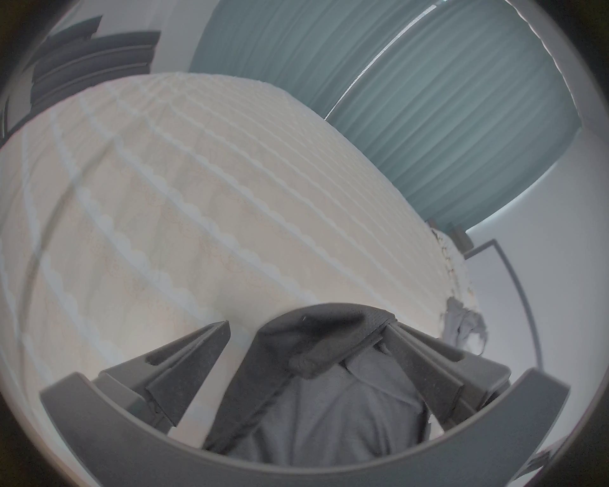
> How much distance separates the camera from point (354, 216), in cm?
37.2
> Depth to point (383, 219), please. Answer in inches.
19.5
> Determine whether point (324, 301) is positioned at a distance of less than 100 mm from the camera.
No
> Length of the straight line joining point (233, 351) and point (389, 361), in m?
0.234
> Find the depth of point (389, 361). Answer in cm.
20.8
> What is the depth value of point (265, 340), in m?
0.136
